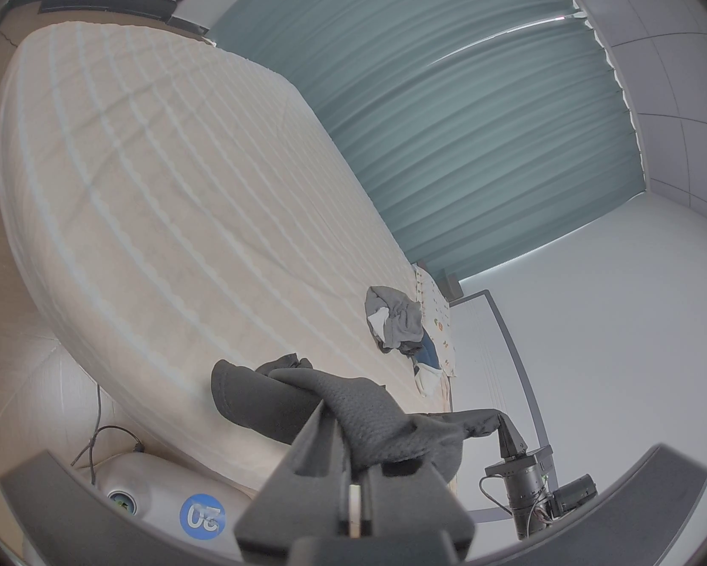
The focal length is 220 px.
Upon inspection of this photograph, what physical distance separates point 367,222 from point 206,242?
0.894 meters

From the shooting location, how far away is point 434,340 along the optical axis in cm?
112.6

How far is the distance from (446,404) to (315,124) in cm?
172.4

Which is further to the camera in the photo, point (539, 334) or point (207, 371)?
point (539, 334)

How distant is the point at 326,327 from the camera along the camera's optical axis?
1.671ft

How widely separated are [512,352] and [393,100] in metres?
1.822

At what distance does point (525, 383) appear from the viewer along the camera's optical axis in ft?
2.910

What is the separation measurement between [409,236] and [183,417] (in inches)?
72.39

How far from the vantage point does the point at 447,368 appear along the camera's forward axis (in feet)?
3.914

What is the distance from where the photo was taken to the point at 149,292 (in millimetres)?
220

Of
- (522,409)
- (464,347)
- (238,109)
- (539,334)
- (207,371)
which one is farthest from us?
(464,347)

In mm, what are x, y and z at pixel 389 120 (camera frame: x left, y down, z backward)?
(-264, -1173, -1357)

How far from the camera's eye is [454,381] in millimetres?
1160

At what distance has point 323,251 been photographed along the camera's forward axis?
2.066 ft

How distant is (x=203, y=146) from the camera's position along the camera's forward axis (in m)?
0.362

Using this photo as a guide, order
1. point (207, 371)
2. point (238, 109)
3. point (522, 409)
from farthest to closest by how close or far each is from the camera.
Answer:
1. point (522, 409)
2. point (238, 109)
3. point (207, 371)

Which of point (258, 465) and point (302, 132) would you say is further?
point (302, 132)

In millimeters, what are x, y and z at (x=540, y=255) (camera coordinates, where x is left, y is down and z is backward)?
(-1569, -221, -1494)

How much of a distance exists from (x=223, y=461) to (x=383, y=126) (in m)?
1.858

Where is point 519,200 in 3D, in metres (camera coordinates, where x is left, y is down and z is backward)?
(-1.333, -0.650, -1.442)

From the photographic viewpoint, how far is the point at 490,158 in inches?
52.51

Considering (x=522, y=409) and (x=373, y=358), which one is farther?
(x=522, y=409)

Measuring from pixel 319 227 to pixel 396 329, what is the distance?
397 mm
